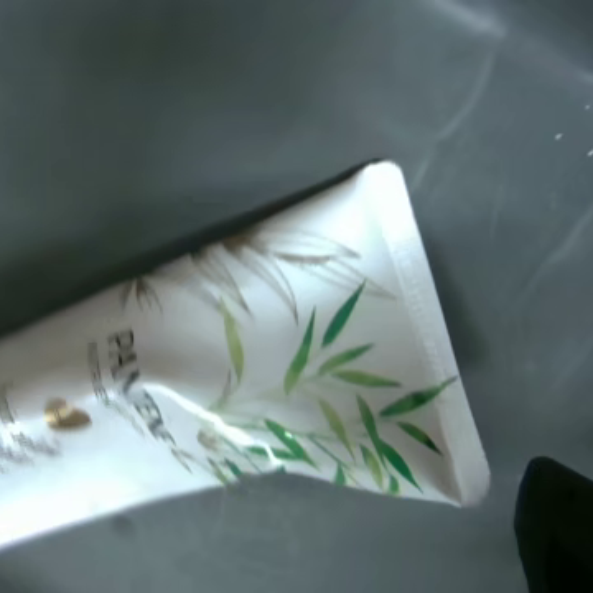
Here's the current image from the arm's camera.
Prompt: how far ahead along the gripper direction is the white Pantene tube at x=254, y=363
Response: ~2.7 cm

